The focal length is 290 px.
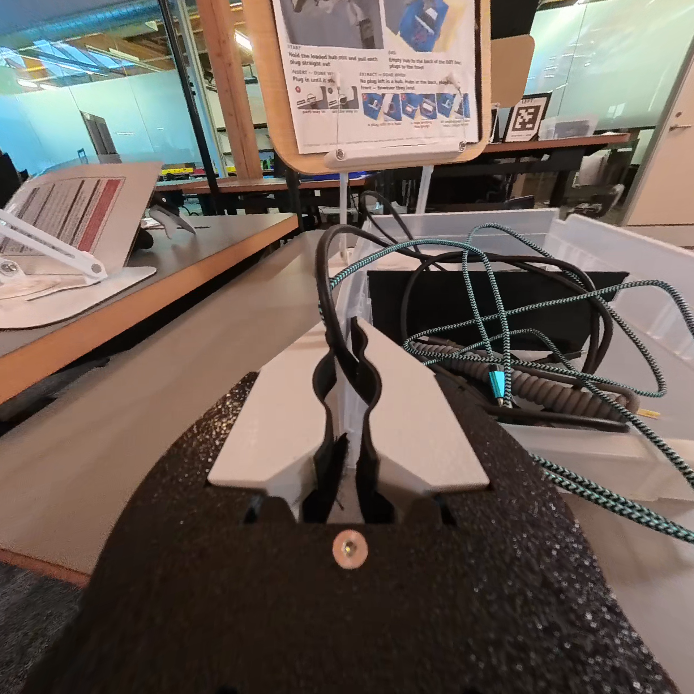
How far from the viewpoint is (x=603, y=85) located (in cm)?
278.6

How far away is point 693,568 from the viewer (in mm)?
131

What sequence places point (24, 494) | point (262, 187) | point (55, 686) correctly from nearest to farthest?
point (55, 686)
point (24, 494)
point (262, 187)

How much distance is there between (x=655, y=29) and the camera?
255.3cm

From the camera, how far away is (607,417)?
0.466ft

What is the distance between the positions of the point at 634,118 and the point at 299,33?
427.5 cm

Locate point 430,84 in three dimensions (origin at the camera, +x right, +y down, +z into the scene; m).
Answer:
(0.114, -0.360, 0.399)

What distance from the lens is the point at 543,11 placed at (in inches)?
102.94

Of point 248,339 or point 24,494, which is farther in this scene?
point 248,339

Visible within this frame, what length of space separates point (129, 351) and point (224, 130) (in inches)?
210.00

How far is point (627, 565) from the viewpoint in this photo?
13.3 centimetres

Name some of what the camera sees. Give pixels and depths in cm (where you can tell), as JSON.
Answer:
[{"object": "grey coiled cable", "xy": [544, 386]}, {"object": "teal braided cable", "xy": [495, 280]}, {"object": "black divider", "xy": [526, 300], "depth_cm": 22.0}, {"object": "instruction sheet", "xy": [379, 75], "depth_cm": 37.4}, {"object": "teal plug", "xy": [497, 383], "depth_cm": 16.1}, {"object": "black cable", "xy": [323, 270]}]

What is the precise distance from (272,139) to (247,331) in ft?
0.771

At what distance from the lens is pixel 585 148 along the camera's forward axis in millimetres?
1391

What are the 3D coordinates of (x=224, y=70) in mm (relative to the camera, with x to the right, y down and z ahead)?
(-929, -2093, 2205)

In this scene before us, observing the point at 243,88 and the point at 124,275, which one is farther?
the point at 243,88

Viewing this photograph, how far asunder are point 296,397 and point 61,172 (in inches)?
23.69

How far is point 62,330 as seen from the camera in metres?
0.260
